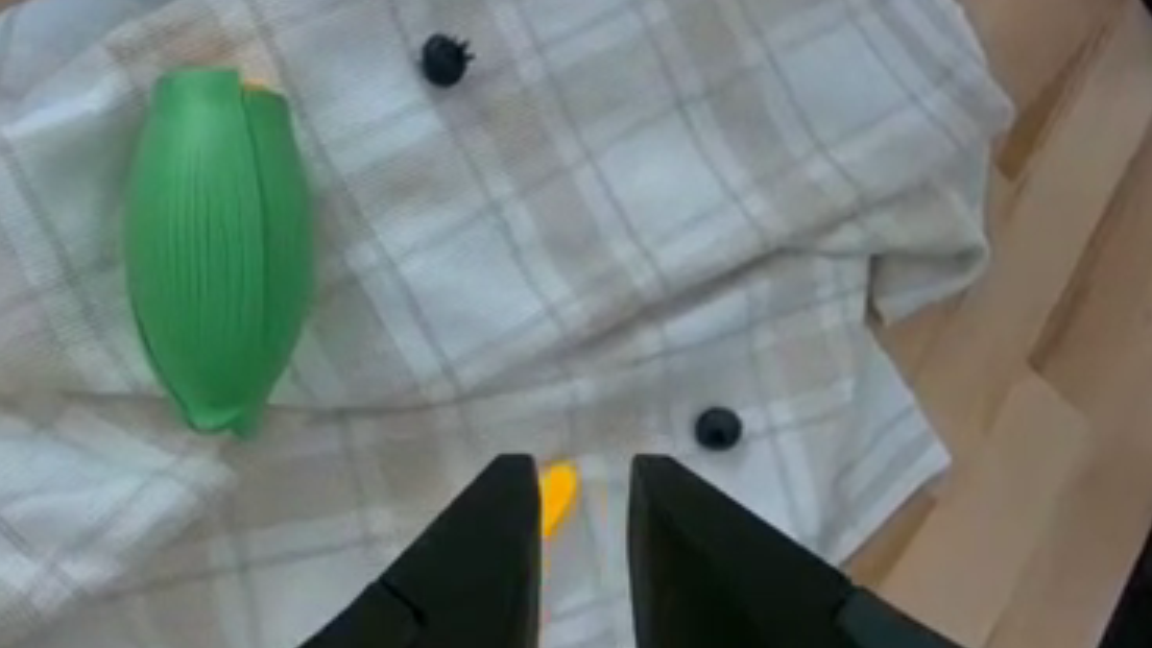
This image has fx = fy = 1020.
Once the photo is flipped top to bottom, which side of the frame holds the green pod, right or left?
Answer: left
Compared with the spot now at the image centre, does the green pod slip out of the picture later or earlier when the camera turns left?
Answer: later
